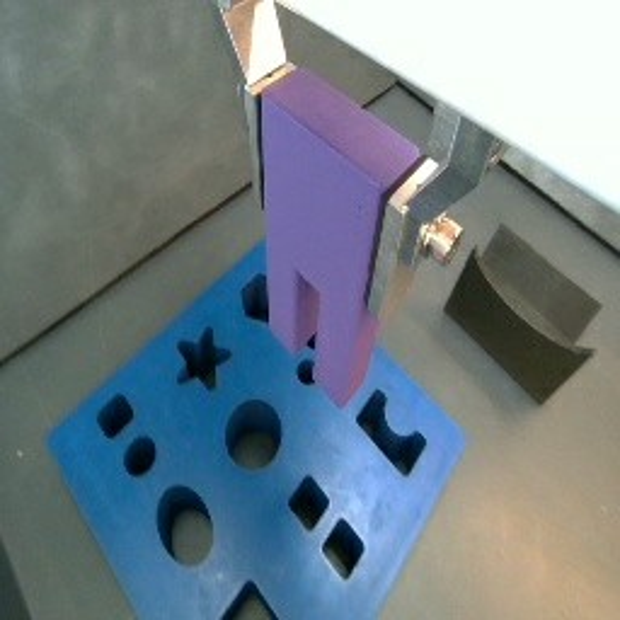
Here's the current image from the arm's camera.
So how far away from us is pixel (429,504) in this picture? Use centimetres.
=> 27.6 cm.
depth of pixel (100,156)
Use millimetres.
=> 380 mm.
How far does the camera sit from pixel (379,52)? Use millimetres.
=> 81 mm.
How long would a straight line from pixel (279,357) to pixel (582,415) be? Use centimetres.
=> 30.8 cm.
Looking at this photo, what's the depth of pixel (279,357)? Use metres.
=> 0.320 m.
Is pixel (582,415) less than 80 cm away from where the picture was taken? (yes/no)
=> Yes.
